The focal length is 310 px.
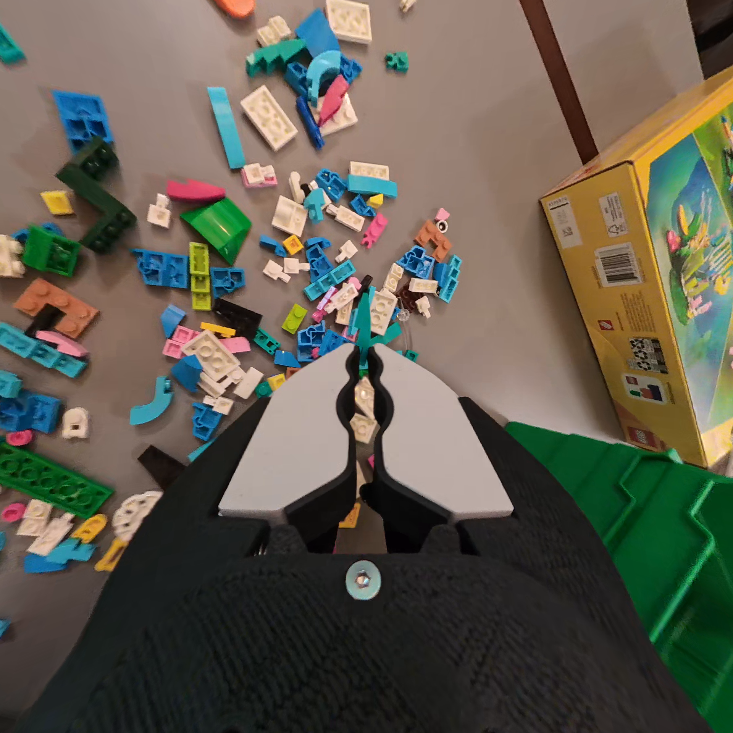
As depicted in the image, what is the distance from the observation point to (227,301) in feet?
0.522

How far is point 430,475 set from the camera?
7.2 centimetres

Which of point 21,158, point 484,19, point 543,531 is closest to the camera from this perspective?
point 543,531

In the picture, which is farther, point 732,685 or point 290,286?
point 732,685

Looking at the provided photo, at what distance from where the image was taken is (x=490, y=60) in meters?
0.203

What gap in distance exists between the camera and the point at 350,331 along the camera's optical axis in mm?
184

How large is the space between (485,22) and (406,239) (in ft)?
0.489

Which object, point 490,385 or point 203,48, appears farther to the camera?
point 490,385

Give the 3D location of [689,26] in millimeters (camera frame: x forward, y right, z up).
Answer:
(268, 281, 296)

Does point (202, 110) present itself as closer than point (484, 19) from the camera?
Yes

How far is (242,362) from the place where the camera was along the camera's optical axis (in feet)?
0.563

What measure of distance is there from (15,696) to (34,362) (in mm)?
167

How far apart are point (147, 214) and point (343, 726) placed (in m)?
0.185

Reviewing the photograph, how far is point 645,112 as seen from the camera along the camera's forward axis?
263mm

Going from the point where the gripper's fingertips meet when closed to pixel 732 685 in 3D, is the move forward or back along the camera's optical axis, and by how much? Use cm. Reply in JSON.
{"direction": "forward", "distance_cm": 6.2}

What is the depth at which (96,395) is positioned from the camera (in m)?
0.149

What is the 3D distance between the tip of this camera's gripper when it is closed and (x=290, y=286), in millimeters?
65

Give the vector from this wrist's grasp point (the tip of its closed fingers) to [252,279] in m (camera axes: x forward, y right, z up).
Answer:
(0.024, -0.062, 0.040)

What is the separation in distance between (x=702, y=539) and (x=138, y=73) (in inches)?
12.51

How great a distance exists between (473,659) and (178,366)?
15.9 centimetres

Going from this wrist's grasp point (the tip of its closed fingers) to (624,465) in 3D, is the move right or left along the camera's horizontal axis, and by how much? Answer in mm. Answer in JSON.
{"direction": "right", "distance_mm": 141}

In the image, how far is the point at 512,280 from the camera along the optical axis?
0.770 ft

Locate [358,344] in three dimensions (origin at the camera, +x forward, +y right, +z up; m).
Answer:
(0.145, -0.004, 0.011)

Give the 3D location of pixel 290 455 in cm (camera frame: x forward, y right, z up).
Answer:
(7.6, -1.9, -2.2)

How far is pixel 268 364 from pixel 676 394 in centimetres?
30.9

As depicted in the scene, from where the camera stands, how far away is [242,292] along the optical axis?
0.167 meters

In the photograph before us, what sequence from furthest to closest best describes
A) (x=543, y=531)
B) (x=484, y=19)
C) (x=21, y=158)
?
(x=484, y=19) → (x=21, y=158) → (x=543, y=531)
